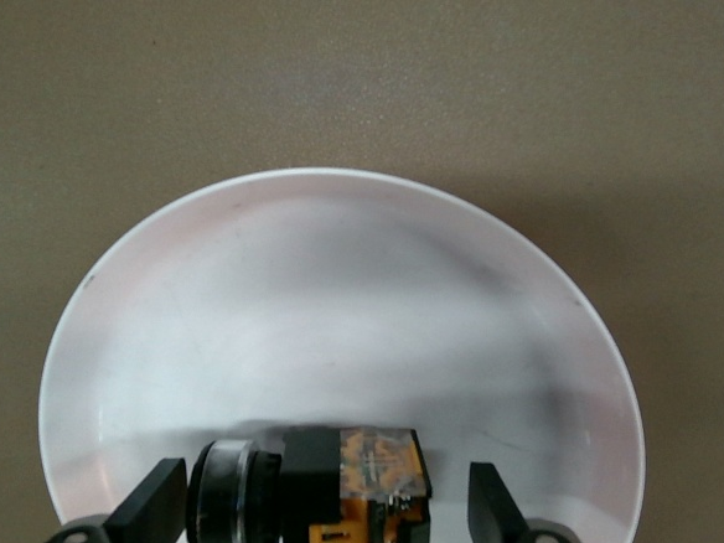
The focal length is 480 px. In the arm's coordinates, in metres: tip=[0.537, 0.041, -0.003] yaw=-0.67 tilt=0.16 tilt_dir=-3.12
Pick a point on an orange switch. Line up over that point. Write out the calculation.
Orange switch: pixel (317, 508)
Where the gripper would land: (332, 474)
Offset right in the image ~ 0.003 m
Offset up in the image ~ 0.011 m (measured parallel to the ground, though from here the point appears below the landing spot)
Image right, in the arm's axes = (cos(yaw), sin(yaw)) = (cos(-0.67), sin(-0.67)) = (0.784, -0.621)
Image up, in the arm's axes = (-sin(yaw), cos(yaw)) = (0.621, 0.784)
Move = offset right * image right + offset up * image up = 0.003 * (0.784, -0.621) + 0.011 * (0.621, 0.784) = (0.009, 0.007) m
New position = tip + move = (0.537, 0.041) + (0.009, 0.007) = (0.546, 0.048) m
Distance to move = sqrt(0.009**2 + 0.007**2) = 0.011 m
Lined up before the move (within 0.02 m)? 0.011 < 0.02, so yes
